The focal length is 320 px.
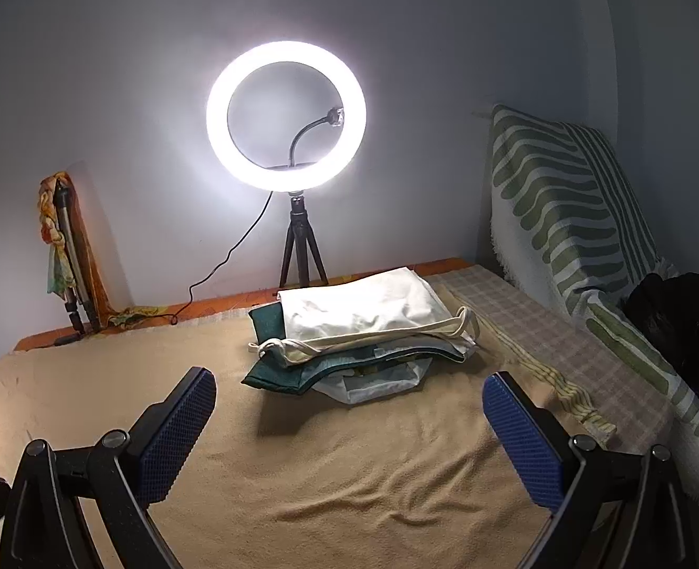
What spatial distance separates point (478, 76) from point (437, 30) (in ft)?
0.50

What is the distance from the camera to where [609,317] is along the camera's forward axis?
0.47 m

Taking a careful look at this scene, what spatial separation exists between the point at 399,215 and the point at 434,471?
1.801 ft

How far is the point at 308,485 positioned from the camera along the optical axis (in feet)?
0.91

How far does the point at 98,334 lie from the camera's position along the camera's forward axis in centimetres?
49.8

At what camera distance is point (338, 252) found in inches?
27.57

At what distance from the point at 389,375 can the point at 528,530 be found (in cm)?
25.7

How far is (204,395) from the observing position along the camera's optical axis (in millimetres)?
97

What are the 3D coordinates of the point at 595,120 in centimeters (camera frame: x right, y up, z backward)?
(83.5, 55.0, -75.2)

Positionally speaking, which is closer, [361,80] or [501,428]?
[501,428]

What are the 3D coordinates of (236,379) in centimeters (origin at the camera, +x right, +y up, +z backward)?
(-15.7, -13.3, -42.0)

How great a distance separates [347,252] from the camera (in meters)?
0.71

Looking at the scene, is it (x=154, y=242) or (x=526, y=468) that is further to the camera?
(x=154, y=242)

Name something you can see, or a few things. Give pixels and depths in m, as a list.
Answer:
- striped cushion (571, 221): 0.576 m
- checked cloth (545, 337): 0.479 m

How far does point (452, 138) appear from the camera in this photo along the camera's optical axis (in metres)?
0.66

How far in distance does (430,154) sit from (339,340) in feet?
1.59

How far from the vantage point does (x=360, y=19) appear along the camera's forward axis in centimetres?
47.7

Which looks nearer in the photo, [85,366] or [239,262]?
[85,366]
